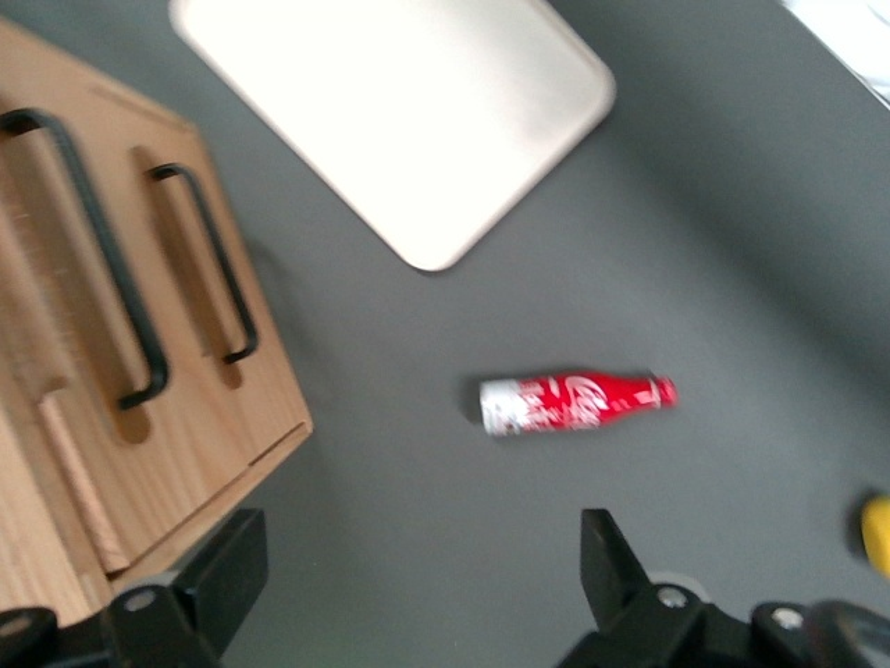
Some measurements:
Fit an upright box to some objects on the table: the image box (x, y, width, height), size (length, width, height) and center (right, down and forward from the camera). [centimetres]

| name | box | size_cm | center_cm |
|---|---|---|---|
| red soda bottle | [480, 372, 199, 64] | [19.1, 5.3, 4.8] | [13.3, 6.5, 54.1] |

